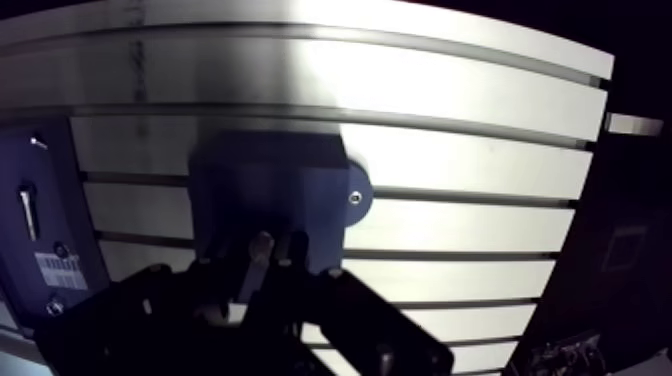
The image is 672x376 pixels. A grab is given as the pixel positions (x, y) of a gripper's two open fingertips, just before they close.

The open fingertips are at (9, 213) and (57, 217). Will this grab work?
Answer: Yes

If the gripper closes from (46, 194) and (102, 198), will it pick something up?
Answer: No

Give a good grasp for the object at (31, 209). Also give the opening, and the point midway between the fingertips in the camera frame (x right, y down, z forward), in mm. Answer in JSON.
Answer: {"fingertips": [[18, 208], [46, 214]], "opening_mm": 32, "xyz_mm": [-240, 10, 237]}

